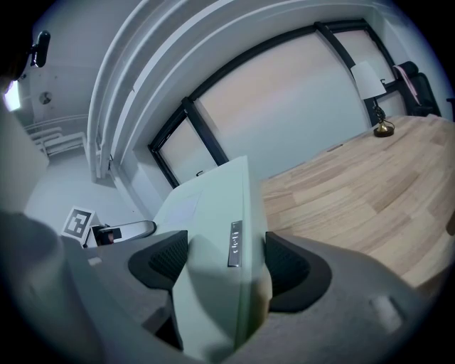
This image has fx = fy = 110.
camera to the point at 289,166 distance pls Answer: I'd say 36.3 inches.
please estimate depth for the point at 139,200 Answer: That's 57.7 inches.
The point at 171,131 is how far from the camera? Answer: Looks like 44.0 inches.
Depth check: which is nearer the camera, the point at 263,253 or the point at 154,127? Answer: The point at 263,253 is the nearer one.
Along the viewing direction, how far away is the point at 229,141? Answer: It's roughly 40.0 inches from the lens.
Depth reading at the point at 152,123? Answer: Depth: 37.0 inches.
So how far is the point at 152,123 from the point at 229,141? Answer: Around 34.1 inches.
